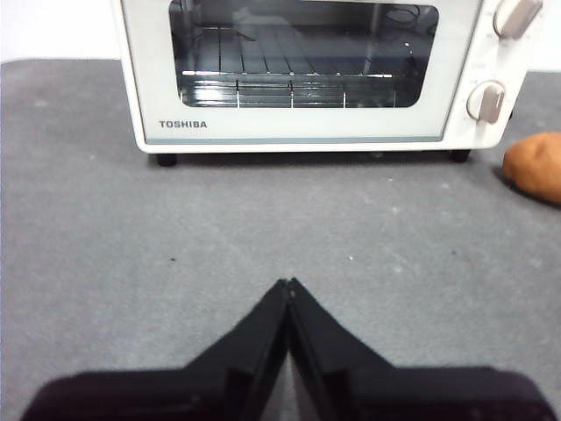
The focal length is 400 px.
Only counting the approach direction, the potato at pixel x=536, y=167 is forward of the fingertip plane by 10.1 in.
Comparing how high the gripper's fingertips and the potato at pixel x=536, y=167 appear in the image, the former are lower.
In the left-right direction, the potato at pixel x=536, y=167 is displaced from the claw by 9.1 in right.
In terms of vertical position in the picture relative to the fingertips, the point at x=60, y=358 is further down.
